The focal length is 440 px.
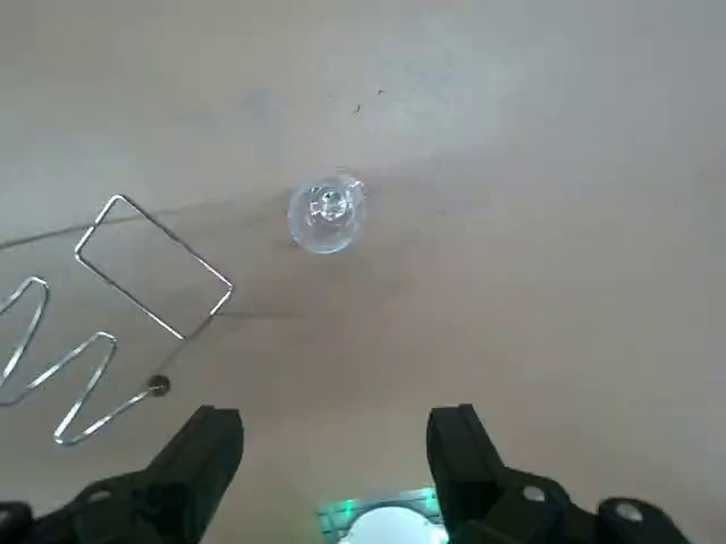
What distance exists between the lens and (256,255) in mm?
604

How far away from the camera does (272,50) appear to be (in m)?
0.529

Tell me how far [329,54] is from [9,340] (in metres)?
0.620

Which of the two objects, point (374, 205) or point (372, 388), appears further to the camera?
point (372, 388)

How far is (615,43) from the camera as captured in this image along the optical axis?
1.694 feet

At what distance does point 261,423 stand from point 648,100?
27.30 inches

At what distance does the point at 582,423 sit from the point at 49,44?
2.946 ft

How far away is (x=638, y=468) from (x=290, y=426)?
22.20 inches

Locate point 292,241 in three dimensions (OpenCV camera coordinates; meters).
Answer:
(-0.101, -0.047, 0.596)

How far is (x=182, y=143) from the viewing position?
563mm

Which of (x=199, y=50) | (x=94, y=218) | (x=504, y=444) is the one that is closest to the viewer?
(x=199, y=50)

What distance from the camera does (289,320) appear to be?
0.631 meters

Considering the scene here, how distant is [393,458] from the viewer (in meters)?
0.700

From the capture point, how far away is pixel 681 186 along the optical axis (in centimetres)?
56.5

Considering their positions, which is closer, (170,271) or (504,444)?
(170,271)

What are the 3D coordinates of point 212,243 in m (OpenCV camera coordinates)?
(-0.211, -0.046, 0.600)

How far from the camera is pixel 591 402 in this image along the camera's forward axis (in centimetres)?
66.8
